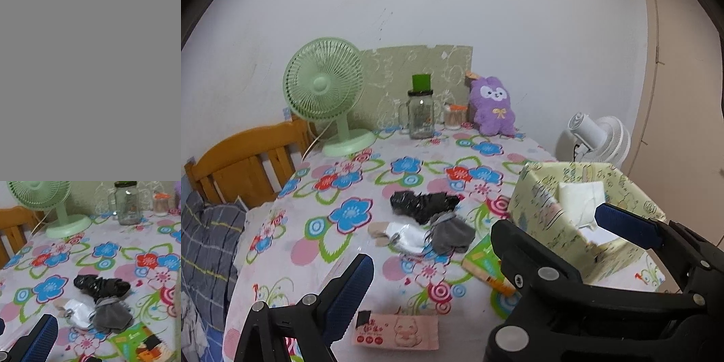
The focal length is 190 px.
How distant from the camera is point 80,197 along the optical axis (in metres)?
0.72

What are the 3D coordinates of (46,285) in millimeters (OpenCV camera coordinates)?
(-101, 32, 428)

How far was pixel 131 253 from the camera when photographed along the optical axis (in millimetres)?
451

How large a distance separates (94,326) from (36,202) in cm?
42.0

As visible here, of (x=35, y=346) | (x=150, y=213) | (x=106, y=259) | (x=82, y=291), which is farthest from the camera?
(x=150, y=213)

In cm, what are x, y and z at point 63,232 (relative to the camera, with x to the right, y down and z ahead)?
(-9.2, -12.8, 63.1)

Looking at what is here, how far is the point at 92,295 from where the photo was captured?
34.7cm

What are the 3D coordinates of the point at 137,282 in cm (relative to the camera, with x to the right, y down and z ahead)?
(9.0, 2.2, 36.4)

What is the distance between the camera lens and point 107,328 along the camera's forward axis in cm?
27.1

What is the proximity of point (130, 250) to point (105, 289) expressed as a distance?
0.568ft

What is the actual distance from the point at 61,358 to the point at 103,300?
11.2 cm

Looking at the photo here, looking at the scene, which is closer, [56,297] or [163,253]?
[56,297]

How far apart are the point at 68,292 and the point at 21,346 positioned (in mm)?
302

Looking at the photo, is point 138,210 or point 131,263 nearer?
point 131,263

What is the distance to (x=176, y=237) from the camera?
47.1 cm

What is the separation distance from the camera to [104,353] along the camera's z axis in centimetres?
25.7

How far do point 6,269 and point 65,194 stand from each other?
28.4 centimetres

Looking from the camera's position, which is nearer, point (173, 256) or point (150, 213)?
point (173, 256)

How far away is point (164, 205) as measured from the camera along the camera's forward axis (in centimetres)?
58.4

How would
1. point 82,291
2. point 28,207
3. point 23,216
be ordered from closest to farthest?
point 82,291, point 28,207, point 23,216

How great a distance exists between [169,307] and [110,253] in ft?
0.74

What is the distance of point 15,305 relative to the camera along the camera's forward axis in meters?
0.40

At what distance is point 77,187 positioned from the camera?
0.70m
